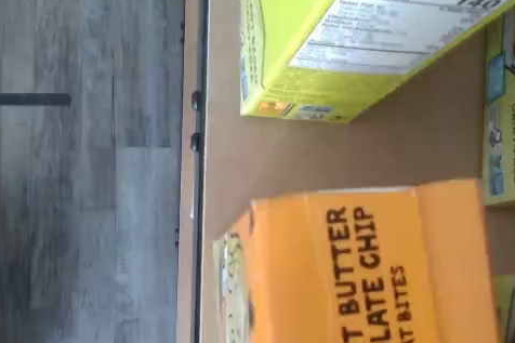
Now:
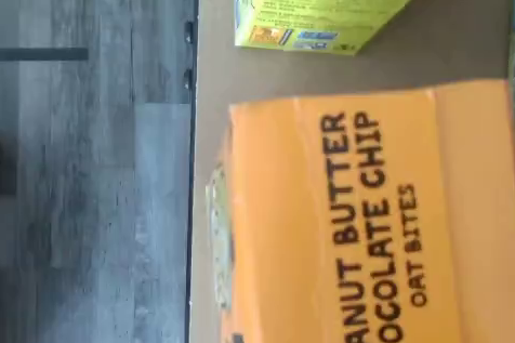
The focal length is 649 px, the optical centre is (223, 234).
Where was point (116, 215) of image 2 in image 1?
[96, 256]
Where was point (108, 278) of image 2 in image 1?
[88, 319]
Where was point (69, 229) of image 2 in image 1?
[49, 271]
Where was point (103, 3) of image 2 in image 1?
[85, 51]
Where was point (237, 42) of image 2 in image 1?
[243, 112]
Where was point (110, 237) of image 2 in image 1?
[91, 278]
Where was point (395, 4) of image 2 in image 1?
[388, 87]
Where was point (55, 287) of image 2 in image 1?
[35, 328]
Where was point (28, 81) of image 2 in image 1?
[11, 125]
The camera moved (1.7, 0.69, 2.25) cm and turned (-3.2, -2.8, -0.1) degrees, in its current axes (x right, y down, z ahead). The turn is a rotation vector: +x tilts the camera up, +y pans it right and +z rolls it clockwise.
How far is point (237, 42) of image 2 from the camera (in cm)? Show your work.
Match in image 1: (243, 112)
Lens distortion: small
With the camera's turn undone = (243, 112) rotated by (3.2, 2.8, 0.1) degrees = (276, 74)
Disparity in x = 276 - 237 = 39 px
Pixels from centre = 276 - 223 = 53 px
Depth = (focal length × move right - pixels from centre × move ahead) / disparity = (649 × 1.7 - 53 × 2.25) / 39 = (1103.3 - 119.25) / 39 = 984.05 / 39 = 25.2 cm
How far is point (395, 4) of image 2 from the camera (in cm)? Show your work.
Match in image 1: (388, 87)
Lens distortion: small
With the camera's turn undone = (388, 87) rotated by (3.2, 2.8, 0.1) degrees = (425, 46)
Disparity in y = 46 - 4 = 42 px
Pixels from centre = 46 - 234 = -188 px
Depth = (focal length × move down - pixels from centre × move ahead) / disparity = (649 × 0.69 - (-188) × 2.25) / 42 = (447.81 - (-423)) / 42 = 870.81 / 42 = 20.7 cm
